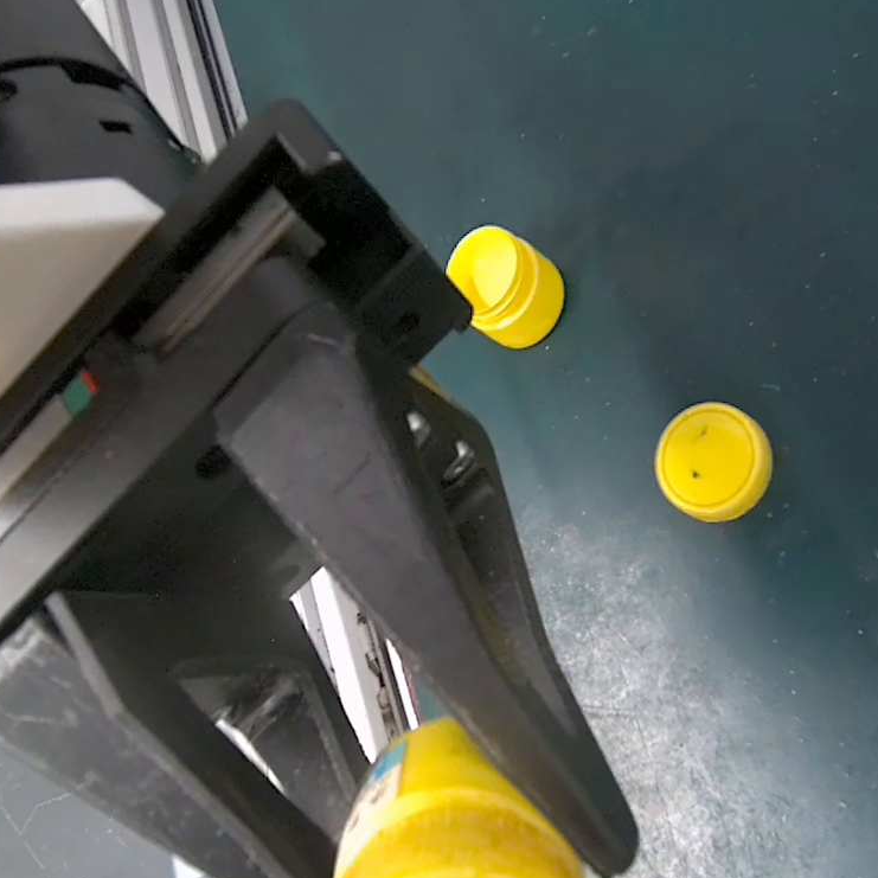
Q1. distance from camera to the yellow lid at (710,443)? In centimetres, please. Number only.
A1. 24.5

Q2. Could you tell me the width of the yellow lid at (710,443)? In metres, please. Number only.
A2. 0.034

